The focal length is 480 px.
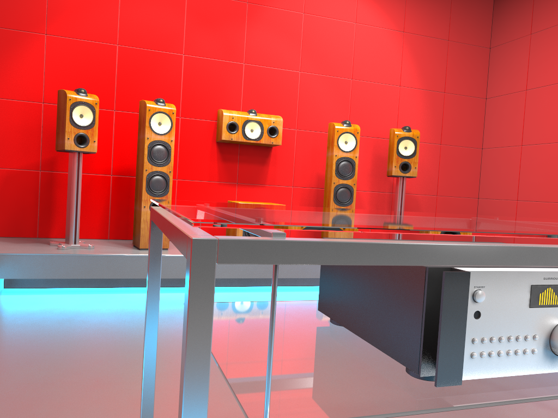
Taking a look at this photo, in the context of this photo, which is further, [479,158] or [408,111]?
[479,158]

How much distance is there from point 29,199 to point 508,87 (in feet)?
14.0

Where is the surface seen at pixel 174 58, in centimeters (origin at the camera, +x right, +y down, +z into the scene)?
(-83, -120, 384)

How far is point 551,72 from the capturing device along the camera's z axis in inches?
162

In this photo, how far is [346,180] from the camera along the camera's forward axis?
3803 millimetres

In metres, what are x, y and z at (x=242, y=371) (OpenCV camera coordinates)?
(-0.05, 0.22, 0.64)

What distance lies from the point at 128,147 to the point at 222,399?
2.60 metres

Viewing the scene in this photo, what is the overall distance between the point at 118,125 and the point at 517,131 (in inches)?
138

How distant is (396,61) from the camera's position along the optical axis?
4.48 m

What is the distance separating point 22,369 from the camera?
1786mm

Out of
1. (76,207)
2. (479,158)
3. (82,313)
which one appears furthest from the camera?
(479,158)

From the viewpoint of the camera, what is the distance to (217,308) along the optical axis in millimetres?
961

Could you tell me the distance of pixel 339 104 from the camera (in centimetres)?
432

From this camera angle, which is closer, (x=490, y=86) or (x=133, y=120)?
(x=133, y=120)

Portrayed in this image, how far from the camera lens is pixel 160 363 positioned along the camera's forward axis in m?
1.93

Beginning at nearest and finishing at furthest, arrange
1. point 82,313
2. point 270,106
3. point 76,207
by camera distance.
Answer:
point 82,313 < point 76,207 < point 270,106

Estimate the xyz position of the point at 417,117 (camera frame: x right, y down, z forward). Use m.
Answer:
(1.32, -0.87, 4.59)

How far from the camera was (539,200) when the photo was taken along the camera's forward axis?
4.17m

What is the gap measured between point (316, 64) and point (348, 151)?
845 millimetres

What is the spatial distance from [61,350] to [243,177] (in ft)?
7.60

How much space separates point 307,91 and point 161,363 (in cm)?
291

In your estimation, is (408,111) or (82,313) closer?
(82,313)

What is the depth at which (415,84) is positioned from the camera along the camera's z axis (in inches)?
180
